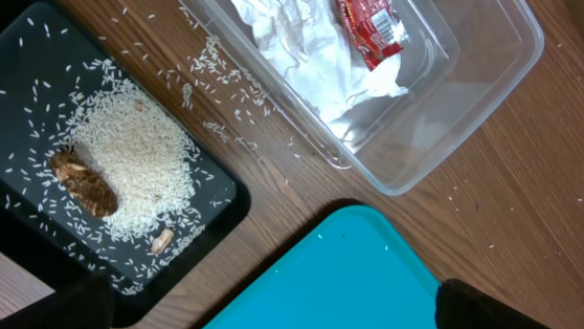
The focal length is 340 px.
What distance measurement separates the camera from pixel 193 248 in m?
0.341

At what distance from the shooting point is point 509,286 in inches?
18.05

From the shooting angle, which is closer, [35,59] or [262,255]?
[35,59]

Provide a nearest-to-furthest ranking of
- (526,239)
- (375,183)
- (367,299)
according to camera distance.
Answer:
1. (375,183)
2. (367,299)
3. (526,239)

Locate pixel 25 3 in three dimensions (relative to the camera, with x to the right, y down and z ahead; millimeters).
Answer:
(-218, -132, 270)

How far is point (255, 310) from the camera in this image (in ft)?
1.219

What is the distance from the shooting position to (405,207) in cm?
39.8

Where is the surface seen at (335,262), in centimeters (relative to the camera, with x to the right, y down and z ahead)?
(4.9, 11.1, 38.3)

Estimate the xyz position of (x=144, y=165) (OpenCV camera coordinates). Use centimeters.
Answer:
(-13.9, 0.1, 31.5)

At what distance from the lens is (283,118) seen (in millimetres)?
345

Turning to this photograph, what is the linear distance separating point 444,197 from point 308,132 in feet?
0.616

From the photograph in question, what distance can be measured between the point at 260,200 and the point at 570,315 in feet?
1.610

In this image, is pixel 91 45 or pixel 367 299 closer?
pixel 91 45

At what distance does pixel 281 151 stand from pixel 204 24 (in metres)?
0.140

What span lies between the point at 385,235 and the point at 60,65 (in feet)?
1.192

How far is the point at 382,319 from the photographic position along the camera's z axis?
41.5cm

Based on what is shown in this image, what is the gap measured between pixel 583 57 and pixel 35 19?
0.582 metres

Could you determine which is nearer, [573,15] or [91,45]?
[91,45]

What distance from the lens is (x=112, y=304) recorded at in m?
0.093

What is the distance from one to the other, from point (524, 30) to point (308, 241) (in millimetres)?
268

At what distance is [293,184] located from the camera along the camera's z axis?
0.360 metres

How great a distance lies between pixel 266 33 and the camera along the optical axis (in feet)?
1.005

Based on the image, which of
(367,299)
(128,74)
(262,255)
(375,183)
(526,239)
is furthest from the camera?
(526,239)
